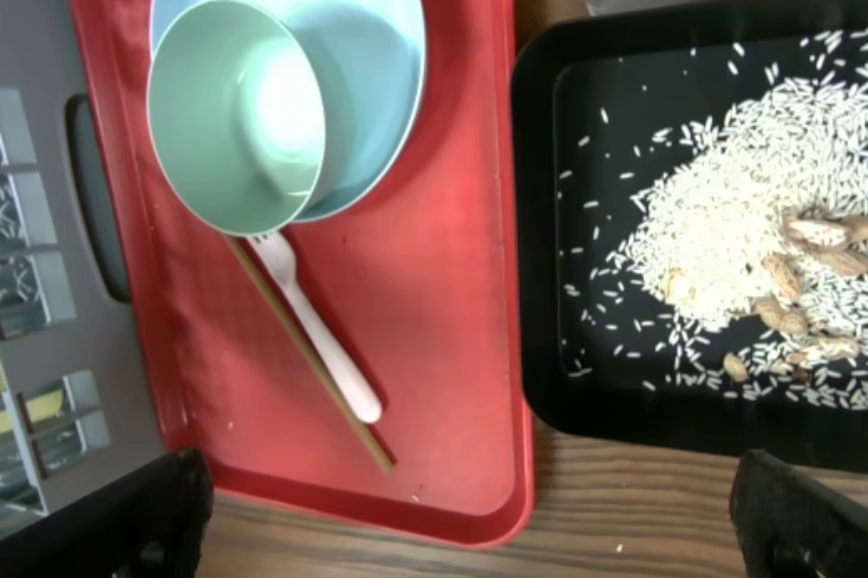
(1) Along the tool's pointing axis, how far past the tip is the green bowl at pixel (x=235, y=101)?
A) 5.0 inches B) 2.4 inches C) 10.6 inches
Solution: C) 10.6 inches
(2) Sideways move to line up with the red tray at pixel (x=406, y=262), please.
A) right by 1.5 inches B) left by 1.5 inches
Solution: B) left by 1.5 inches
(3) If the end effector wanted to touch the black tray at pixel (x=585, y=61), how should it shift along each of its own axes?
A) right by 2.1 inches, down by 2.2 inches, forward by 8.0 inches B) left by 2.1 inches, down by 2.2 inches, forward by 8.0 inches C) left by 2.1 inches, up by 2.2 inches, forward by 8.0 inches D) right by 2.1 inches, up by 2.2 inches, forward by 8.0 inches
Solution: D) right by 2.1 inches, up by 2.2 inches, forward by 8.0 inches
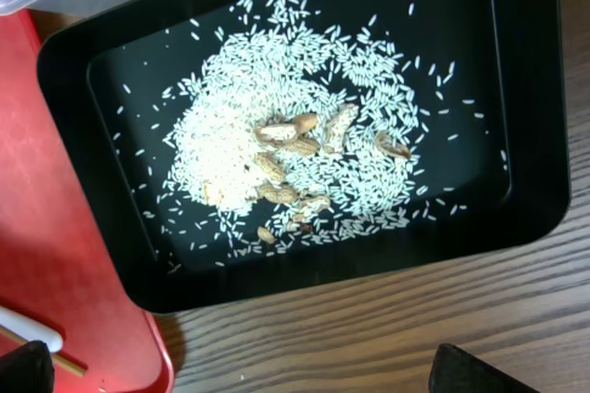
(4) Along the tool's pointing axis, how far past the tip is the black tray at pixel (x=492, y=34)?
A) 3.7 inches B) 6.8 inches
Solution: B) 6.8 inches
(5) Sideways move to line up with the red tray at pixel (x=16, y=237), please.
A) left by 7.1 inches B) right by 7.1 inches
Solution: A) left by 7.1 inches
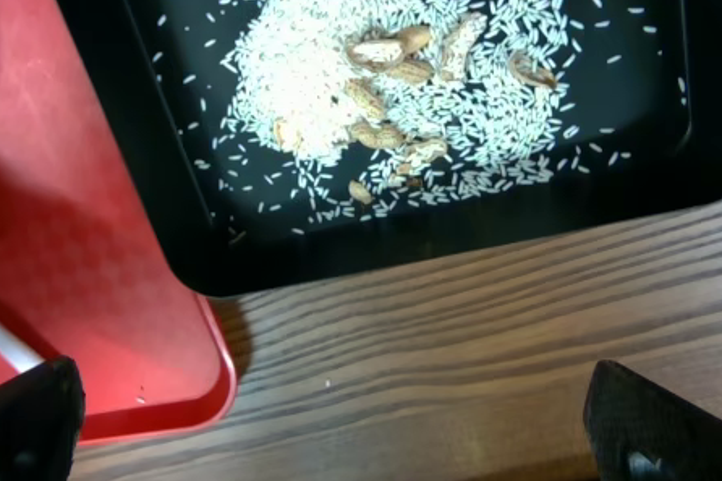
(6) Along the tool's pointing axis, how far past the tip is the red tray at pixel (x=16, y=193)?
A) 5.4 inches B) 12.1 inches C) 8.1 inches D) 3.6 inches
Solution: C) 8.1 inches
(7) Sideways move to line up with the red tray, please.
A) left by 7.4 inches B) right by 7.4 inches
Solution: A) left by 7.4 inches
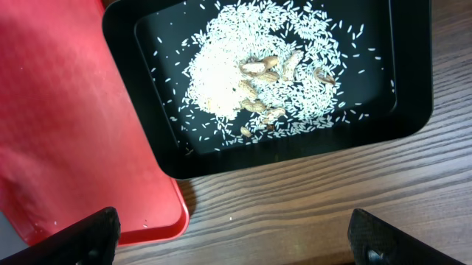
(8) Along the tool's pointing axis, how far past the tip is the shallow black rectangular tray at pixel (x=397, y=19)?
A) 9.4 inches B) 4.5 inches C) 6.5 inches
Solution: C) 6.5 inches
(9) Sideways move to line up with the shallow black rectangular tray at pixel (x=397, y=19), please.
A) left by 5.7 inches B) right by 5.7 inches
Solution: B) right by 5.7 inches
